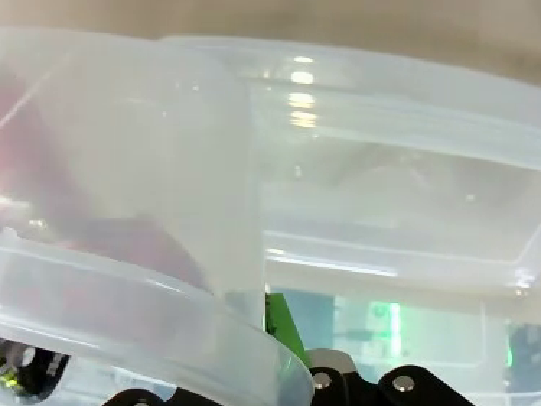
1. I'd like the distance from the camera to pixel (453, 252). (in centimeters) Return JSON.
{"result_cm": 35.2}
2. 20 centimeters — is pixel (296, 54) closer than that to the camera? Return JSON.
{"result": false}
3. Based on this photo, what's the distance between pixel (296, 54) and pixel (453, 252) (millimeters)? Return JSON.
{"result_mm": 188}
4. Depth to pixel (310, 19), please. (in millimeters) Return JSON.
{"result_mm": 248}
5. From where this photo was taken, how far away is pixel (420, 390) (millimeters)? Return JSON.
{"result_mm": 109}
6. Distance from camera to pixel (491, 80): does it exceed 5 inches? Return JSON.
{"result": true}
